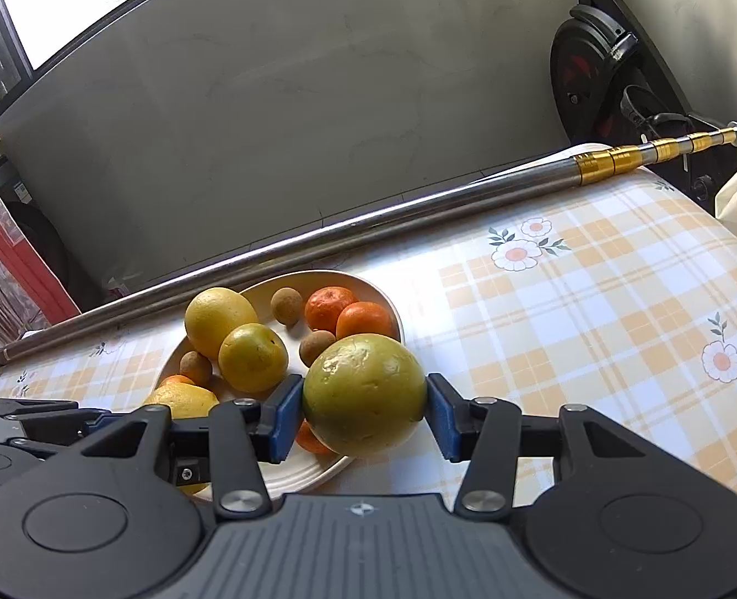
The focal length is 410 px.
Is the spot at pixel column 263, row 74 in front of the spot at pixel column 239, row 469, as seen from the camera? Return a boolean.
Answer:
False
Is the spot at pixel column 506, row 392 in front of the spot at pixel column 226, row 146, as seen from the camera? Return a boolean.
Answer:
True
Is the spot at pixel column 341, row 296 in front of the spot at pixel column 17, row 249, as seen from the camera? Return a boolean.
Answer:
True
